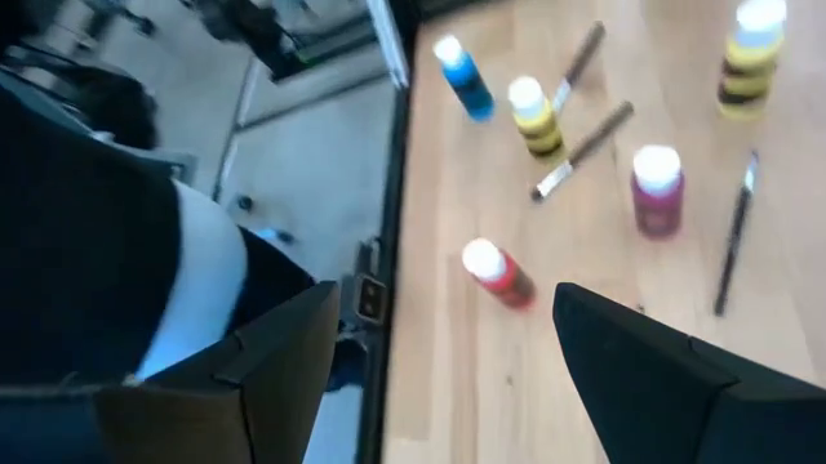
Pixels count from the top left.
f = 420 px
Seen from the camera, does reaching the pink bottle at pixel (658, 181) from its left put the hand between the red bottle at pixel (488, 263) and the pink bottle at pixel (658, 181)? -> yes
Putting the pink bottle at pixel (658, 181) into the spot the red bottle at pixel (488, 263) currently occupies means moving it which way in the image, left or right? -> left
